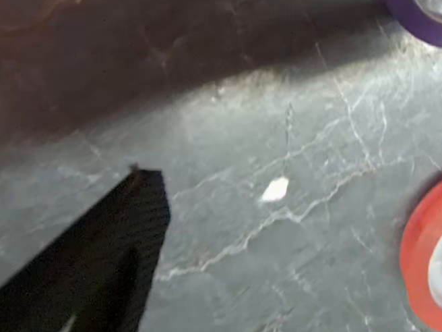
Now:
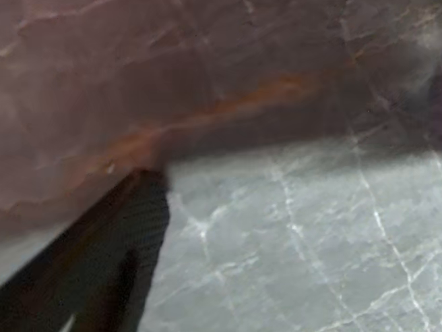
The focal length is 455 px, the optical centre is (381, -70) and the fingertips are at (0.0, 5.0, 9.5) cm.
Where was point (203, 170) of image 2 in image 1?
[163, 0]
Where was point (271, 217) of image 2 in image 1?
[225, 48]
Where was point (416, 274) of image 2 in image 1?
[355, 104]
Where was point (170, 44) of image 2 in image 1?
out of view
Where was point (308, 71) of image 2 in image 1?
out of view
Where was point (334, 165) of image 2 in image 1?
out of view
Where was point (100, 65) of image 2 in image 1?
out of view
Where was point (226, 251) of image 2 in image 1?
[185, 81]
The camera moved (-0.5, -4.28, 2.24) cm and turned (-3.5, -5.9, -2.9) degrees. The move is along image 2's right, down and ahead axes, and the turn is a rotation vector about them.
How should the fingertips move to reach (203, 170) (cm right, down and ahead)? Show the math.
In image 1: (163, 0)
Lens distortion: small
Corrected for the turn = (163, 0) rotated by (3.5, 5.9, 2.9) degrees = (217, -40)
Disparity in y = -40 - 170 = -210 px
Pixels from centre = -40 - (-70) = 30 px
Depth = (focal length × move down - pixels from centre × move ahead) / disparity = (455 × (-4.28) - 30 × 2.24) / (-210) = (-1947.4 - 67.2) / (-210) = -2014.6 / (-210) = 9.6 cm
Right of the camera ≈ -3.8 cm
Down from the camera ≈ 4.7 cm
From the fingertips = (right, down, depth) - fingertips = (-3.8, 4.7, 9.6) - (0.0, 5.0, 9.5) = (-3.8, -0.3, 0.1) cm
Is that point where the fingertips would close? maybe
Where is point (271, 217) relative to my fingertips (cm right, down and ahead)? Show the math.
In image 1: (225, 48)
Lens distortion: small
Corrected for the turn = (225, 48) rotated by (3.5, 5.9, 2.9) degrees = (273, 9)
Disparity in y = 9 - 217 = -208 px
Pixels from centre = 9 - (-70) = 79 px
Depth = (focal length × move down - pixels from centre × move ahead) / disparity = (455 × (-4.28) - 79 × 2.24) / (-208) = (-1947.4 - 176.96) / (-208) = -2124.36 / (-208) = 10.2 cm
Right of the camera ≈ -2.5 cm
Down from the camera ≈ 6.0 cm
From the fingertips = (right, down, depth) - fingertips = (-2.5, 6.0, 10.2) - (0.0, 5.0, 9.5) = (-2.5, 1.0, 0.7) cm
Is that point where the fingertips would close? maybe
